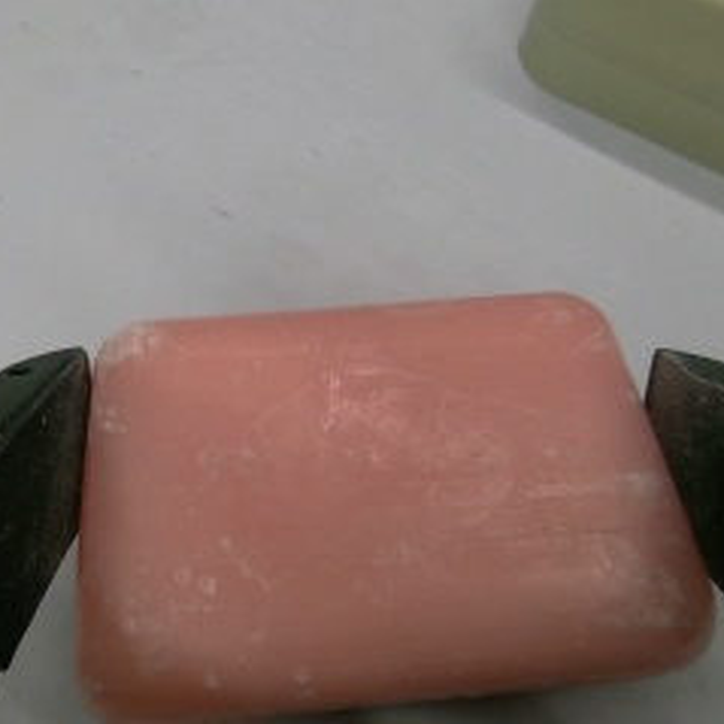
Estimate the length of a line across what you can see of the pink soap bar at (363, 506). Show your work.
Real size ≈ 6.5 cm
Endpoints: (82, 527), (672, 484)
Size in the image = √((672 − 82)² + (527 − 484)²) = 592 px
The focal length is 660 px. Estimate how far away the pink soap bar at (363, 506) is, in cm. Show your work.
Distance from the camera = focal length × real size / size in the image = 660 × 6.5 / 592 = 7.2 cm
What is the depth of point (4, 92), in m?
0.160
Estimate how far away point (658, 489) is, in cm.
7.1
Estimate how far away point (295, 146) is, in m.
0.151
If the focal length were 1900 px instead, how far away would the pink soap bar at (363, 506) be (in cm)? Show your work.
Distance from the camera = focal length × real size / size in the image = 1900 × 6.5 / 592 = 20.9 cm
